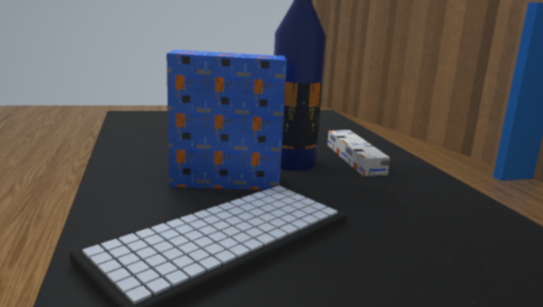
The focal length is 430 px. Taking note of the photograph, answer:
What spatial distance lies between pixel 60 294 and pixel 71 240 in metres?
0.10

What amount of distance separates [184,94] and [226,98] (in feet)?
0.19

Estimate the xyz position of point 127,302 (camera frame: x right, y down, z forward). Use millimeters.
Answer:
(-124, 128, 386)

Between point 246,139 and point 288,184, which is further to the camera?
point 288,184

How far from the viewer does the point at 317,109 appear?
0.74m

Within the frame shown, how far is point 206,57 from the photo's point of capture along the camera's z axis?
606 mm

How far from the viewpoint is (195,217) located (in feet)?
1.76

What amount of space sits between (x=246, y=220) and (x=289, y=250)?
68 millimetres

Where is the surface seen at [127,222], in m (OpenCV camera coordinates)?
(-0.179, 0.085, 0.555)

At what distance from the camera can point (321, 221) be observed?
0.55 metres

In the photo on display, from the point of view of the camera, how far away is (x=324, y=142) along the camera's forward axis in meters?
0.94

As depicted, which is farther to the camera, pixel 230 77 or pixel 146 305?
pixel 230 77

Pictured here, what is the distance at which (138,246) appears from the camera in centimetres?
46.8

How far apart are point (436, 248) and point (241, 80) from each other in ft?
1.12

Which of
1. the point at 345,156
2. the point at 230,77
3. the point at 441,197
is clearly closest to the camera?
the point at 230,77

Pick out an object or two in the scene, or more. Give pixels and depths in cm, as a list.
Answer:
- box (225, 119): 63.4 cm
- bottle (301, 80): 70.9 cm

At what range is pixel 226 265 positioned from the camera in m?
0.44

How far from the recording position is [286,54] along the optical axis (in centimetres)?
70.2
